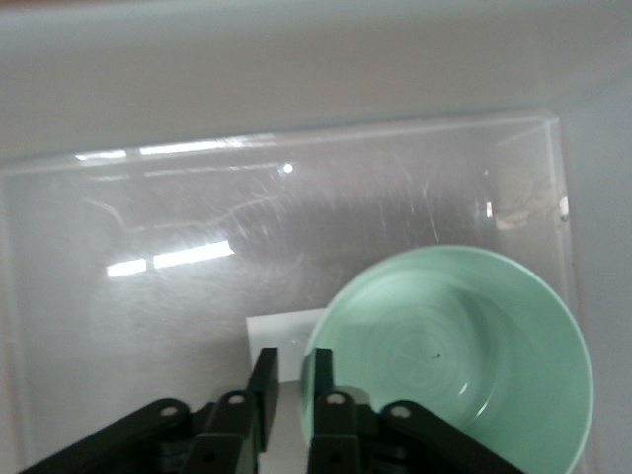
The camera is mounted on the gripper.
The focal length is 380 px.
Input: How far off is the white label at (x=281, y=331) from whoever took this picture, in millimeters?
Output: Around 197mm
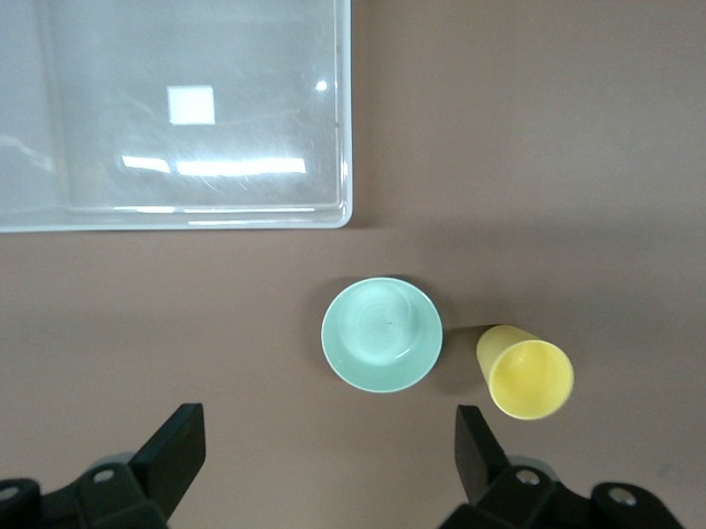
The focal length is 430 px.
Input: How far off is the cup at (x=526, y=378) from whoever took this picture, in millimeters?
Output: Around 434mm
